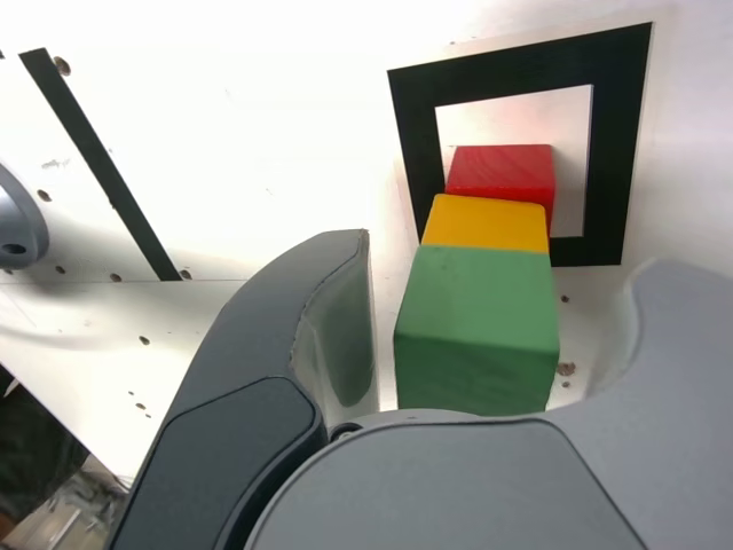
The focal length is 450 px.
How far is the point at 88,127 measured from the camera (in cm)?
24.7

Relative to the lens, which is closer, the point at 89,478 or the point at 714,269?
the point at 714,269

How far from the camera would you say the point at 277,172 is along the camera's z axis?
234 millimetres

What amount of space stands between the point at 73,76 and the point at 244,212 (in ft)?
0.359

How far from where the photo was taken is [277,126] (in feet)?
0.714

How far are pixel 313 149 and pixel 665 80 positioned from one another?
0.149 meters

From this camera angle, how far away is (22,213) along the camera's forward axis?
0.293 metres

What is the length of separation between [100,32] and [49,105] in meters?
0.063

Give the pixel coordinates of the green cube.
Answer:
(478, 329)

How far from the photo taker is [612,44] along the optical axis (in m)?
0.163

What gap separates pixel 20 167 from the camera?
0.922 ft

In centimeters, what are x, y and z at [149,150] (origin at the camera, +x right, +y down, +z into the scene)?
(-11.9, -6.9, 24.7)

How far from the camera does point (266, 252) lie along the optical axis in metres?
0.271

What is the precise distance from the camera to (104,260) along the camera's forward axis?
0.317m

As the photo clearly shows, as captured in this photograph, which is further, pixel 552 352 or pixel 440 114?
pixel 440 114

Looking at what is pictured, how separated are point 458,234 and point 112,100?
20.0 centimetres

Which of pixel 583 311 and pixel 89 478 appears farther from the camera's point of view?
pixel 89 478

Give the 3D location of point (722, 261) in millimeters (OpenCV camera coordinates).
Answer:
(164, -6, 202)
